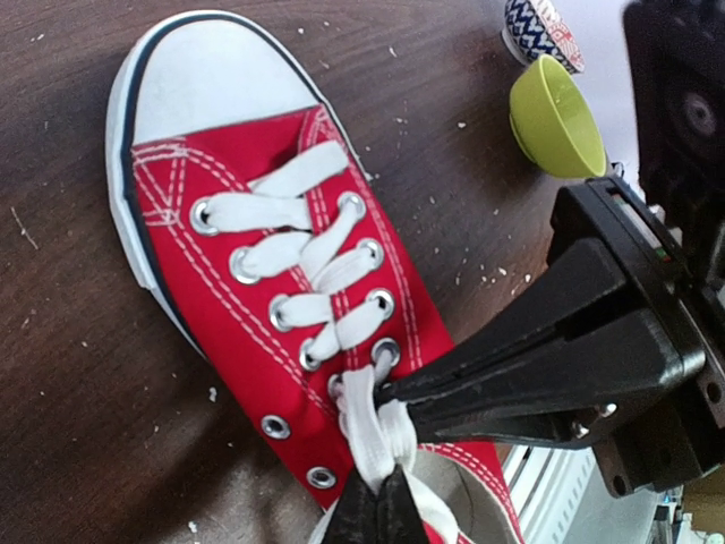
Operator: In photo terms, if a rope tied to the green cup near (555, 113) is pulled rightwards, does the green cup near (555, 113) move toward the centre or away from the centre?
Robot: away from the centre
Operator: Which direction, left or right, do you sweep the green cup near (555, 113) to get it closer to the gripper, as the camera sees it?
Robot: left
